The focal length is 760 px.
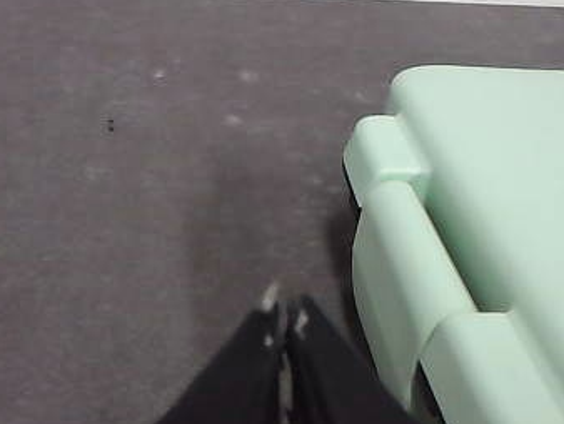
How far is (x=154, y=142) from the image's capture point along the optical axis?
17.59 inches

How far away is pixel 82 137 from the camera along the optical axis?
17.42 inches

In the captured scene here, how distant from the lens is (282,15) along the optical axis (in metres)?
0.66

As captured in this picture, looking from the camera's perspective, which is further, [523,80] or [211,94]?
[211,94]

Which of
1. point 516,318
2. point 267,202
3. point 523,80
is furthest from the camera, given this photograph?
point 267,202

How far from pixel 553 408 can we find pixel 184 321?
0.557 feet

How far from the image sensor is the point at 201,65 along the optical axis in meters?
0.55

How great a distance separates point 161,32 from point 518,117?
356mm

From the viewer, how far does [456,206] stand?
267mm

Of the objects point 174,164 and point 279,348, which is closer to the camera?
point 279,348

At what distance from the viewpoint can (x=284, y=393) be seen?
0.376 feet

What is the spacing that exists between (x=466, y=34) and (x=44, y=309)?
0.47 m

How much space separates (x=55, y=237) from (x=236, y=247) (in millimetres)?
85

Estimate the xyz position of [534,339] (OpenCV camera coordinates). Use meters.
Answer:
(0.069, 0.035, 0.211)

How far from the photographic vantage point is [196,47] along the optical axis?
0.58 metres

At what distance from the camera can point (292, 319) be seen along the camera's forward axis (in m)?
0.11

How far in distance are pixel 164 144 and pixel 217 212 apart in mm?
77

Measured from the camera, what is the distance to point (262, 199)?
0.41 meters

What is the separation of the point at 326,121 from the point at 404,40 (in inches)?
7.05

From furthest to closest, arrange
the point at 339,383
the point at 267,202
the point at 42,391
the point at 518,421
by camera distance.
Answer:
1. the point at 267,202
2. the point at 42,391
3. the point at 518,421
4. the point at 339,383

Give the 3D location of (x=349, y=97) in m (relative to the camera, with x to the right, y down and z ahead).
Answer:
(0.047, -0.080, 0.526)

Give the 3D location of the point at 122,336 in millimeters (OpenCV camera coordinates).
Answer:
(-64, 50, 313)

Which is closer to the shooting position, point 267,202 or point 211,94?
point 267,202
